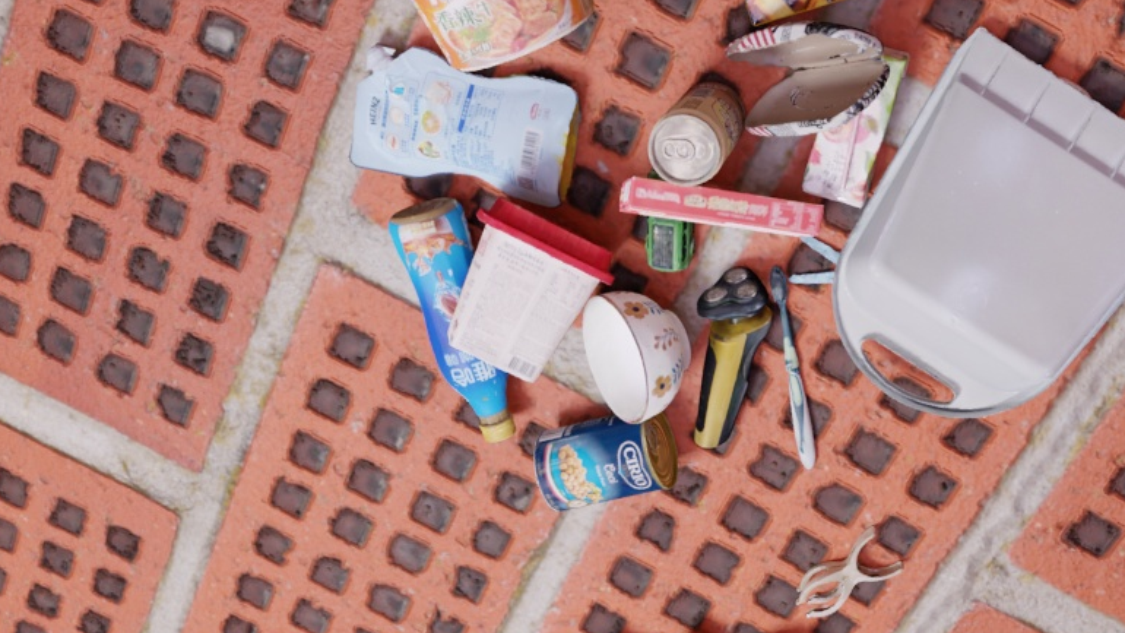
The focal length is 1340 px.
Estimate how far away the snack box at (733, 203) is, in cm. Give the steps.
Opposite edges: (620, 192), (822, 221)
True size ≈ 16.1 cm
Apparent size = √((822 − 620)² + (221 − 192)²) = 204 px
Distance from the camera = focal length × true size ÷ apparent size = 1340 × 16.1 ÷ 204 = 105.8 cm
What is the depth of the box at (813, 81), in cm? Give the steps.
Opposite edges: (725, 53), (884, 53)
True size ≈ 11.8 cm
Apparent size = 884 − 725 = 159 px
Distance from the camera = focal length × true size ÷ apparent size = 1340 × 11.8 ÷ 159 = 99.4 cm
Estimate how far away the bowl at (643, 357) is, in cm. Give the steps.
Opposite edges: (634, 292), (634, 423)
True size ≈ 11.2 cm
Apparent size = 423 − 292 = 131 px
Distance from the camera = focal length × true size ÷ apparent size = 1340 × 11.2 ÷ 131 = 114.6 cm
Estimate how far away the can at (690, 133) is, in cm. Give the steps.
Opposite edges: (656, 174), (738, 92)
True size ≈ 9.0 cm
Apparent size = √((738 − 656)² + (174 − 92)²) = 116 px
Distance from the camera = focal length × true size ÷ apparent size = 1340 × 9.0 ÷ 116 = 104.0 cm
